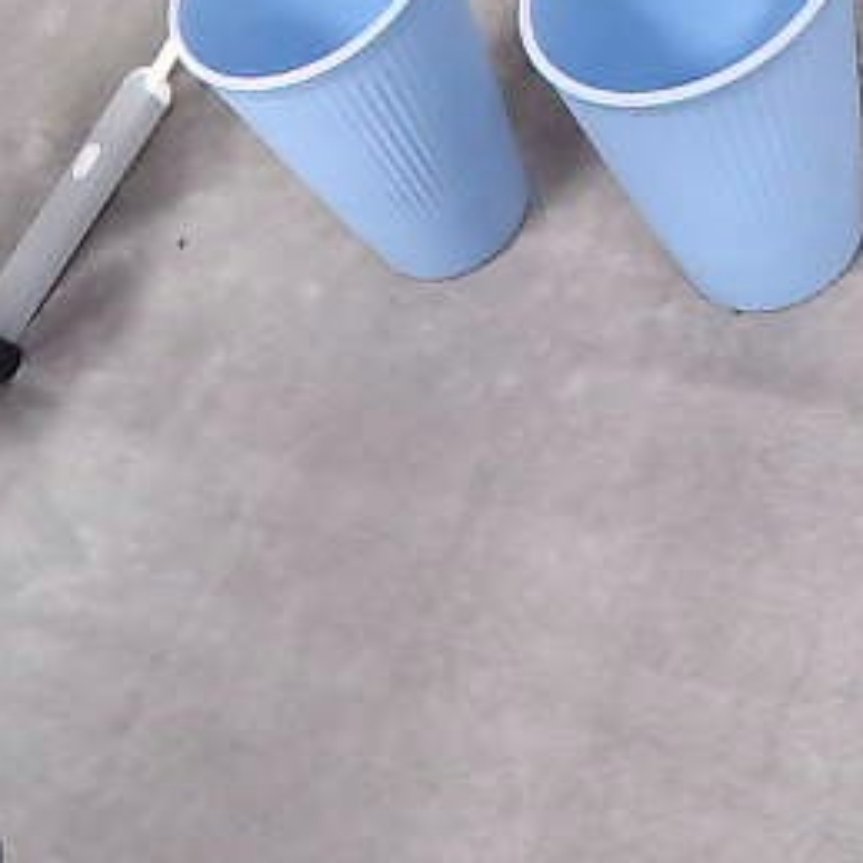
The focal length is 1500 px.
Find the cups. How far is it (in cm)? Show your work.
Location: (351, 68)
Endpoints: (244, 120), (482, 34)
Size in pixels = sqrt((482 - 244)^2 + (120 - 34)^2) = 253 px
Physical size ≈ 7.3 cm
Distance = focal length * physical size / size in pixels = 1500 * 7.3 / 253 = 43.3 cm
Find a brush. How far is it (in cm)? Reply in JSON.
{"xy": [74, 211], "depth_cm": 56.3}
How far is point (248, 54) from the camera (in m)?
0.443
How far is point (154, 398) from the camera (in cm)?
51.8
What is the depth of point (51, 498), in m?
0.516
